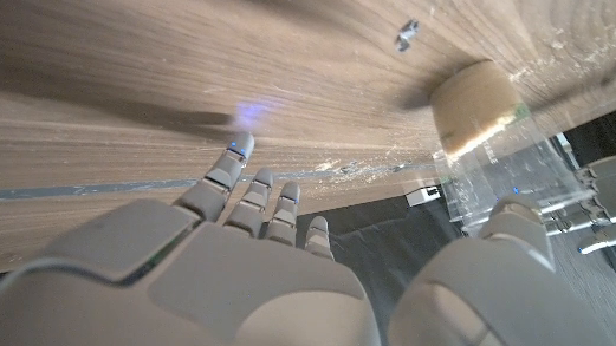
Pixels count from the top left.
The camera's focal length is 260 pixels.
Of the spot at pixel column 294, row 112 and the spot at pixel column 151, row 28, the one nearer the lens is the spot at pixel column 151, row 28.
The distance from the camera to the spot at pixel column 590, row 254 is 162.2 centimeters.
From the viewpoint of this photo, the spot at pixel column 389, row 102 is 24.8 centimeters away.
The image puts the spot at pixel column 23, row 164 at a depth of 16.4 centimeters.
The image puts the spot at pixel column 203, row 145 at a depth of 21.4 centimeters.
